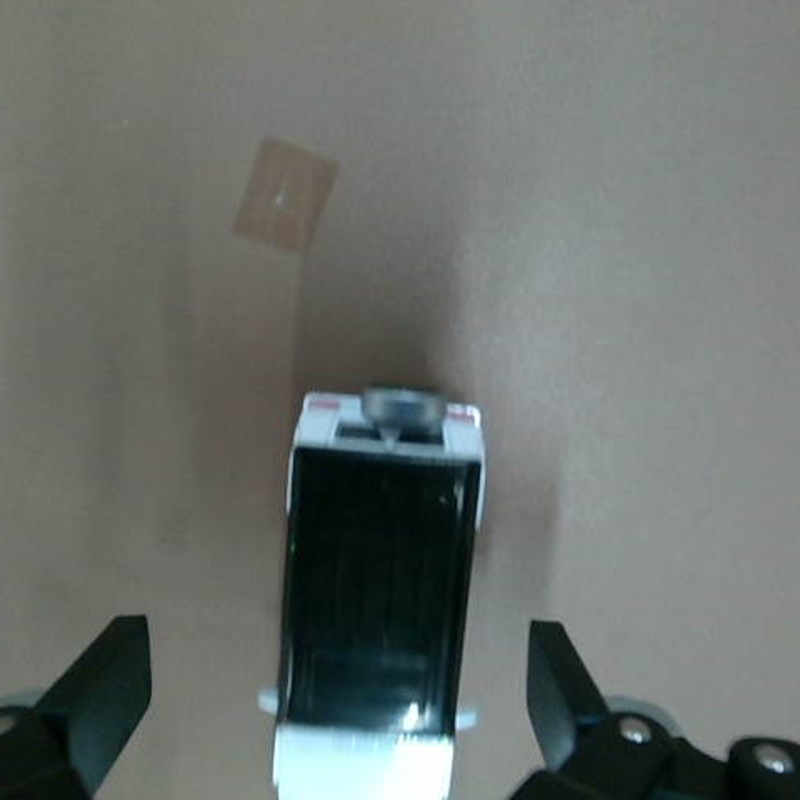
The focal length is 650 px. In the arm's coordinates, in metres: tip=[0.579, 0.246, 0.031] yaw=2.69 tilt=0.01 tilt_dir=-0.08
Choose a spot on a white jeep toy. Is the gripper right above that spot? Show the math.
White jeep toy: at (380, 584)
Spot straight below the gripper: (344, 637)
Offset right in the picture: about 0.010 m
Offset up in the picture: about 0.023 m
Picture right, in the arm's axes = (cos(yaw), sin(yaw)) = (cos(2.69), sin(2.69)) = (-0.900, 0.436)
Picture up, in the arm's axes = (-sin(yaw), cos(yaw)) = (-0.436, -0.900)
Move = offset right * picture right + offset up * picture up = 0.010 * (-0.900, 0.436) + 0.023 * (-0.436, -0.900) = (-0.019, -0.016) m
Goal = tip + move = (0.579, 0.246) + (-0.019, -0.016) = (0.560, 0.230) m
Length of the move = sqrt((-0.019)^2 + (-0.016)^2) = 0.025 m
Lined up (within 0.02 m)? 0.025 >= 0.02, so no
